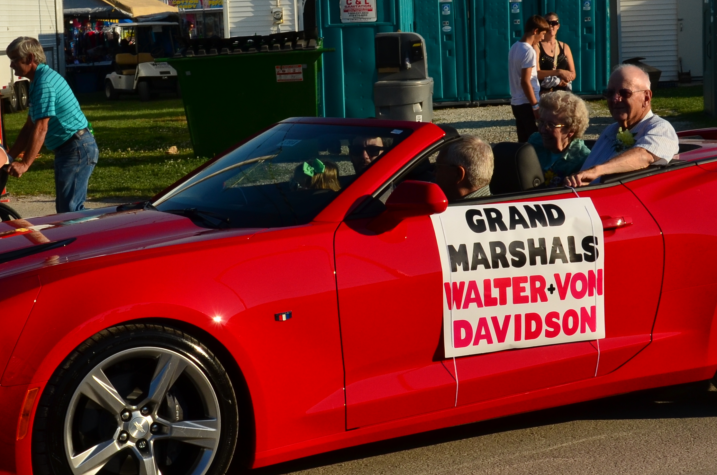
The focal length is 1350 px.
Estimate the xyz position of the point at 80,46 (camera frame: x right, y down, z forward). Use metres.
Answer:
(-8.26, -5.67, 40.23)

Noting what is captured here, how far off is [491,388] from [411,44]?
44.0 ft

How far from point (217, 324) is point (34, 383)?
2.06 ft

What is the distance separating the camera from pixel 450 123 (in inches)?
888

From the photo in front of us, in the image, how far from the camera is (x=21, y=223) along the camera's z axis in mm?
5576

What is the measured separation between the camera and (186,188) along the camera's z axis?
5659 mm

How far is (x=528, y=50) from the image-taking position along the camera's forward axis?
11.7 m

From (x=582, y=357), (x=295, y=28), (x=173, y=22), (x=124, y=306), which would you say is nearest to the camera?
(x=124, y=306)

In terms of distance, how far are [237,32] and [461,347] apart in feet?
93.7

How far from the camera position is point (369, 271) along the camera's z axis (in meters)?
4.80

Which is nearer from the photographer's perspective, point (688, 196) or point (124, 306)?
point (124, 306)

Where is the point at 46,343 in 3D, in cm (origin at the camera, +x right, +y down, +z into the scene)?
(-100, 34, 429)

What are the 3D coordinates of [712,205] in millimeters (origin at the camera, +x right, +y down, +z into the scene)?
(1441, -129, 5505)

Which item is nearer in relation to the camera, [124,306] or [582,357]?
[124,306]

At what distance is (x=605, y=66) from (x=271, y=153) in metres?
22.4

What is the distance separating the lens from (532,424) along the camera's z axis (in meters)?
5.66

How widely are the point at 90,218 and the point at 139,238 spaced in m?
0.65

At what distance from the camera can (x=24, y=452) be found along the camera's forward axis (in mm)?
4287

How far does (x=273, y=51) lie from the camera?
642 inches

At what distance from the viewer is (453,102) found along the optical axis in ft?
88.9

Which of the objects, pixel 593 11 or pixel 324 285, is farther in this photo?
pixel 593 11

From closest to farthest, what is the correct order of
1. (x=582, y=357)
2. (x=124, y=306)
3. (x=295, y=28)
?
(x=124, y=306)
(x=582, y=357)
(x=295, y=28)

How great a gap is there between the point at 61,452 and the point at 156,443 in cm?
36
